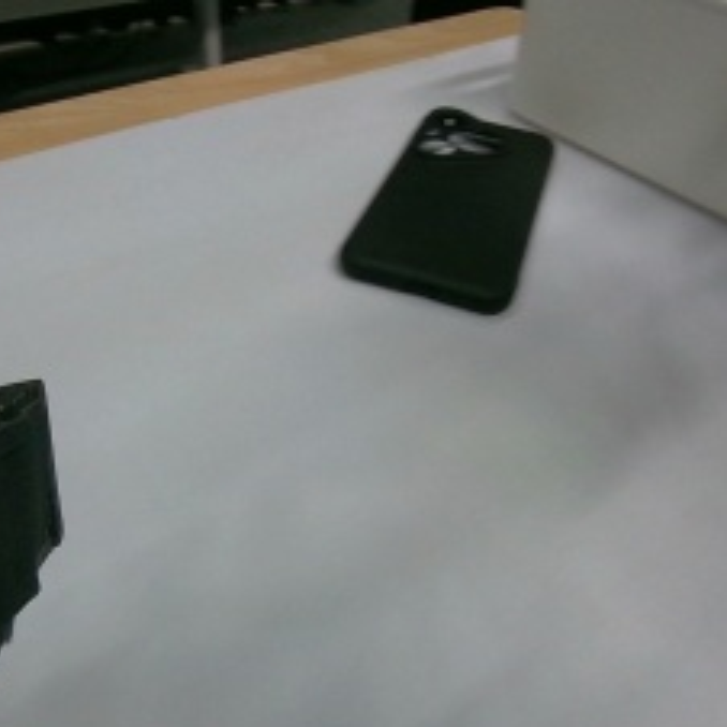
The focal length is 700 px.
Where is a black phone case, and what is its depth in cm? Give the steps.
Position in the image: (448, 207)
Opposite edges: (382, 187), (531, 229)
Size in pixels = sqrt((531 - 382)^2 + (229 - 187)^2) = 155 px
Real size ≈ 7.2 cm
Distance from the camera = focal length * real size / size in pixels = 700 * 7.2 / 155 = 32.5 cm
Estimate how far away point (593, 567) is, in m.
0.209
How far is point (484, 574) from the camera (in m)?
0.205
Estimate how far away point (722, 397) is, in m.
0.265
